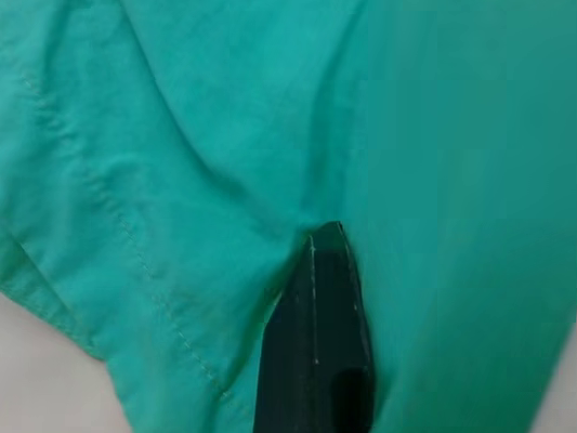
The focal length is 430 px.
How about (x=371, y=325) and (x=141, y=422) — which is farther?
(x=141, y=422)

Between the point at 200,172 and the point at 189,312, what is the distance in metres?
0.030

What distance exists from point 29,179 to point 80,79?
0.026 m

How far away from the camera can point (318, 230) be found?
0.079 meters

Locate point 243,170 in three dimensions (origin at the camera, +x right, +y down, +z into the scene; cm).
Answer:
(-0.9, -1.0, 8.9)

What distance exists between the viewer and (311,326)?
0.065m

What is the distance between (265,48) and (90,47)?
43mm

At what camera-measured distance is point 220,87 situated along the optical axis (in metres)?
0.092

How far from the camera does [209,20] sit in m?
0.092

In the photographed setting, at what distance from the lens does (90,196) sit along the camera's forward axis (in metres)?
0.096

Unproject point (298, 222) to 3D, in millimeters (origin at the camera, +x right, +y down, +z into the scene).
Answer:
(2, 1, 90)

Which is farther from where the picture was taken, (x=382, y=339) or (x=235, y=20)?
(x=235, y=20)

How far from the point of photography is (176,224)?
9.2cm

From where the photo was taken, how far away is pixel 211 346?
91 mm

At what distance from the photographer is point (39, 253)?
9.5 cm

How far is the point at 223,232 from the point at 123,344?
3.4 centimetres

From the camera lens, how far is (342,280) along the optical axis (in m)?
0.071

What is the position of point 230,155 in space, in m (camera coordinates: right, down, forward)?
(-0.012, -0.013, 0.089)

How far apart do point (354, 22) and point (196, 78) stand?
3.6 cm

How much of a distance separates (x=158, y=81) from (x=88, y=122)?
0.019 meters

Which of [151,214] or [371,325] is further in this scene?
[151,214]
